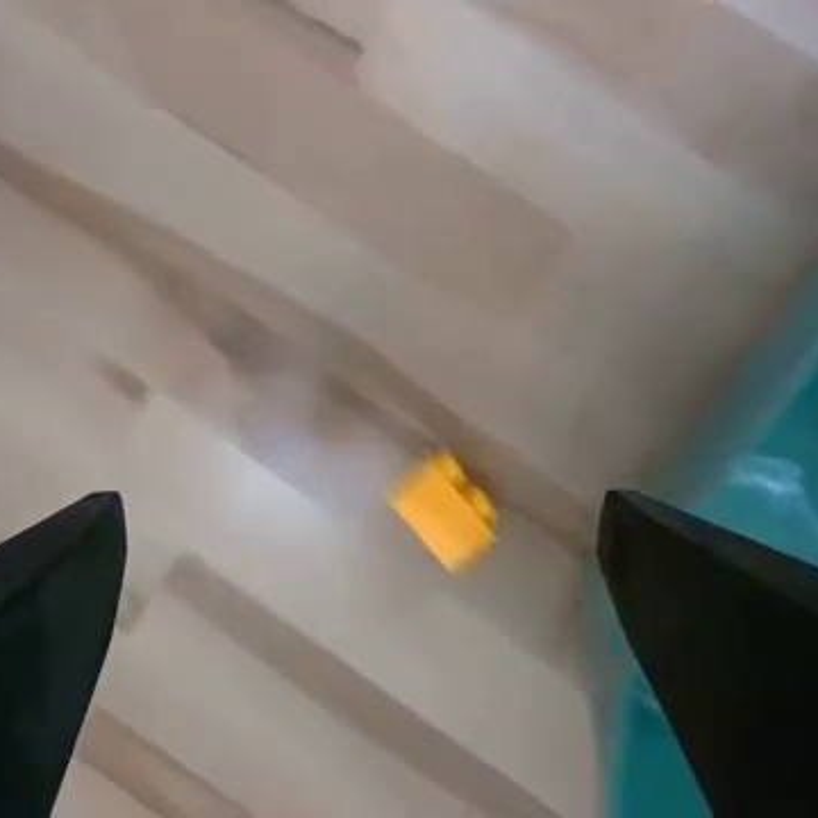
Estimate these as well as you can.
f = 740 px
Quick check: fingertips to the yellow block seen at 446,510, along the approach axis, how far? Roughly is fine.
The yellow block seen at 446,510 is 12 centimeters ahead.

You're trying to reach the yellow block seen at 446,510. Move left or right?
Should be right.

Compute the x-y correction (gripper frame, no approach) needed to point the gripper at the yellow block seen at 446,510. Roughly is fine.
It's 3 centimeters right and 6 centimeters down.

